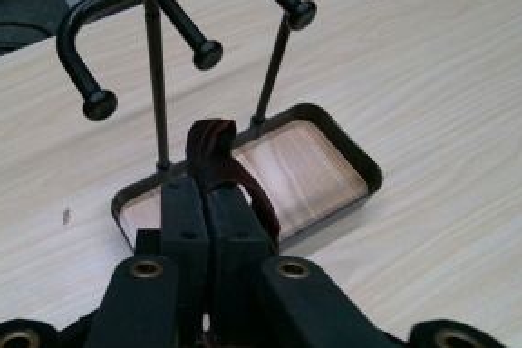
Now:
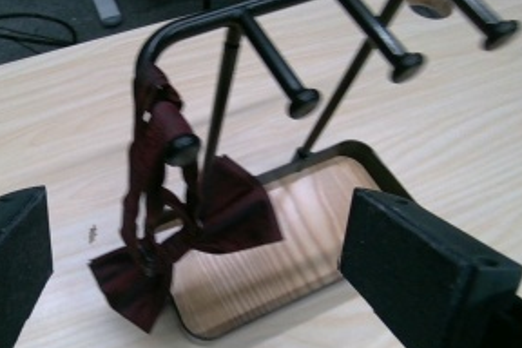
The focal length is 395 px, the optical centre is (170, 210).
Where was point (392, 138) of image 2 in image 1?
[347, 99]
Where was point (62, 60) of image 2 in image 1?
[27, 58]
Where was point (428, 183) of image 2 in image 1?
[383, 138]
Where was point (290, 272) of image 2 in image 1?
hidden
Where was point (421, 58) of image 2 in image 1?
[313, 4]
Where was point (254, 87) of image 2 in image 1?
hidden
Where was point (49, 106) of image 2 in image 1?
[18, 101]
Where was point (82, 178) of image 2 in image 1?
[53, 166]
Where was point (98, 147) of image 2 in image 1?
[67, 136]
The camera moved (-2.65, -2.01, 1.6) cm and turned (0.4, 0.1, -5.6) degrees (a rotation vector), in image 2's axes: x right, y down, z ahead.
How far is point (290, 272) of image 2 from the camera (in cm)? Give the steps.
Same point in image 1: hidden, so can't triangulate
Depth by eye ~ 29.2 cm
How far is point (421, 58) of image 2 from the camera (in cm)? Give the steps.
Same point in image 1: (313, 4)
Lens distortion: small
Without the rotation = (313, 4) rotated by (-0.4, -0.1, 5.6) degrees = (331, 22)
Shift in x = 331 - 421 = -90 px
Pixels from centre = 331 - 170 = 161 px
Depth = (focal length * move right - pixels from centre * move ahead) / shift = (395 * (-2.65) - 161 * 1.6) / (-90) = (-1046.75 - 257.6) / (-90) = -1304.35 / (-90) = 14.5 cm
